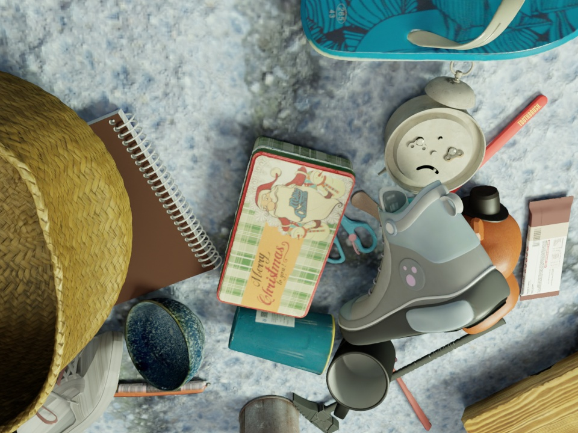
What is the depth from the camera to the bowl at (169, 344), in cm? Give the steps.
Edge pixels: (163, 297), (163, 390)
Physical size across the line of sight ≈ 11.4 cm
Apparent size = 390 - 297 = 93 px
Focal length ≈ 550 px
Depth = focal length · physical size / apparent size = 550 · 11.4 / 93 = 67.4 cm
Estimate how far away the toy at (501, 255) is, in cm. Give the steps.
Edge pixels: (487, 185), (488, 328)
Physical size across the line of sight ≈ 16.9 cm
Apparent size = √((488 - 487)² + (328 - 185)²) = 143 px
Depth = focal length · physical size / apparent size = 550 · 16.9 / 143 = 65.0 cm
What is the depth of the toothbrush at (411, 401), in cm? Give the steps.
Edge pixels: (397, 378), (430, 429)
Physical size across the line of sight ≈ 9.1 cm
Apparent size = √((430 - 397)² + (429 - 378)²) = 61 px
Depth = focal length · physical size / apparent size = 550 · 9.1 / 61 = 82.0 cm
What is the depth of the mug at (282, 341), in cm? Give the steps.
Edge pixels: (232, 325), (333, 346)
Physical size across the line of sight ≈ 13.0 cm
Apparent size = √((333 - 232)² + (346 - 325)²) = 103 px
Depth = focal length · physical size / apparent size = 550 · 13.0 / 103 = 69.4 cm
